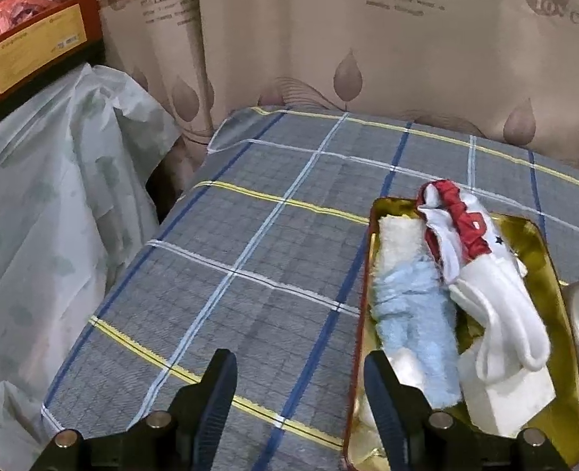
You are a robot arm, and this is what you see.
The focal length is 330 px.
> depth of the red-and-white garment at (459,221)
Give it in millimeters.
236
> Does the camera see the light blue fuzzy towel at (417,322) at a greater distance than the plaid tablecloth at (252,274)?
No
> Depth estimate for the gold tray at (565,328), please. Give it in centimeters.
18.1
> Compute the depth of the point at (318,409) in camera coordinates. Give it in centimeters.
20.8
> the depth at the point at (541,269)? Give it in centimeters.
23.3
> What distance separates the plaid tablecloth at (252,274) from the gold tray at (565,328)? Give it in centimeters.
28.1
